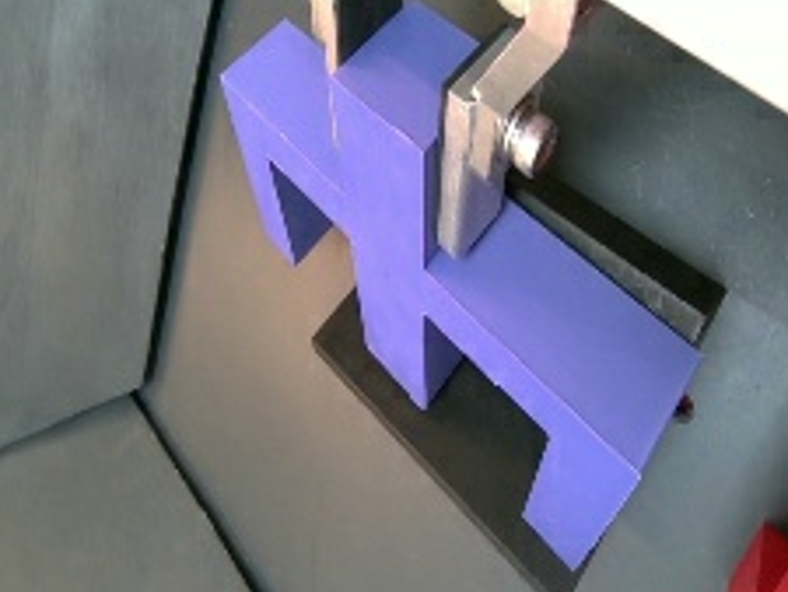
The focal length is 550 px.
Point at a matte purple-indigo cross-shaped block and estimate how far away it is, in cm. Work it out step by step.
Pixel: (355, 148)
Endpoints: (274, 29), (649, 454)
Span in pixels = √((649 − 274)² + (454 − 29)²) = 567 px
Physical span ≈ 15.6 cm
Depth = focal length × physical span / span in pixels = 550 × 15.6 / 567 = 15.1 cm
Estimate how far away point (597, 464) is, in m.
0.13
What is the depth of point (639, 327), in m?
0.14
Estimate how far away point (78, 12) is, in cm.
29.3
